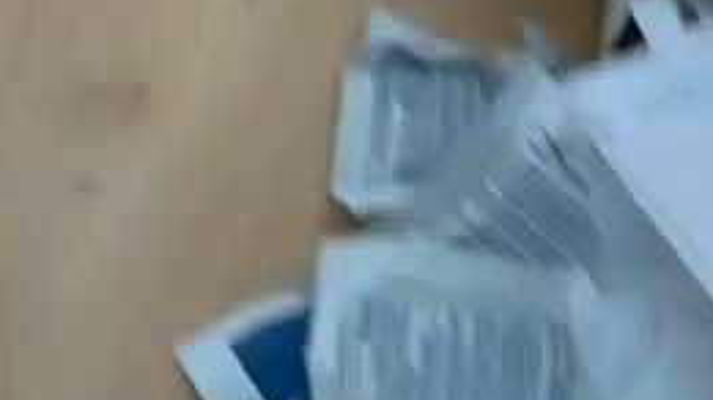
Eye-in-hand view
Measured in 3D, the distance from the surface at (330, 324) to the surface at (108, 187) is 4.4 centimeters.
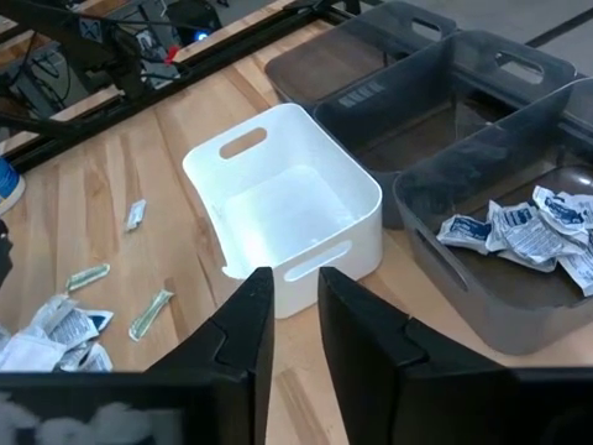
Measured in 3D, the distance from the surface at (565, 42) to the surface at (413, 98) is 189.3 centimeters.
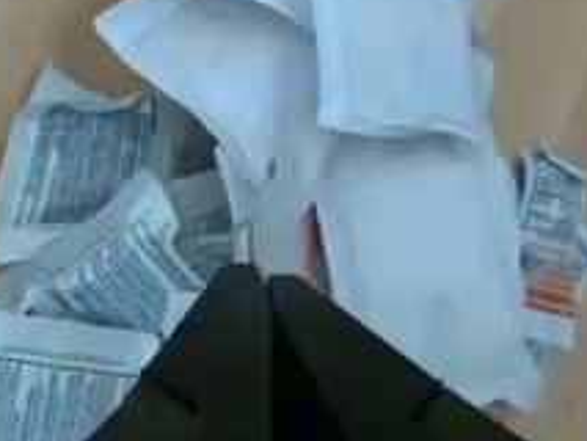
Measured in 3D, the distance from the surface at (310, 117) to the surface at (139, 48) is 3.9 centimeters.
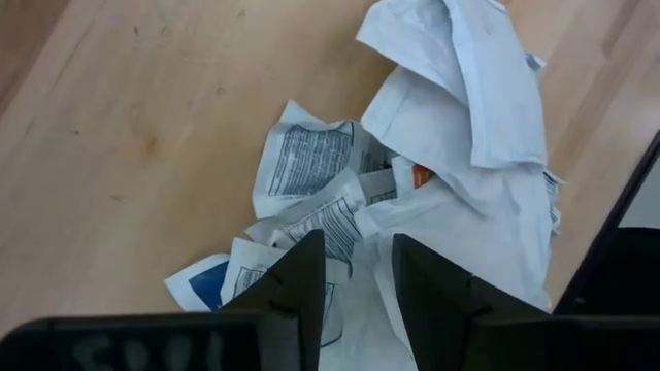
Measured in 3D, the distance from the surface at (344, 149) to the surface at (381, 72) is 3.6 centimeters.
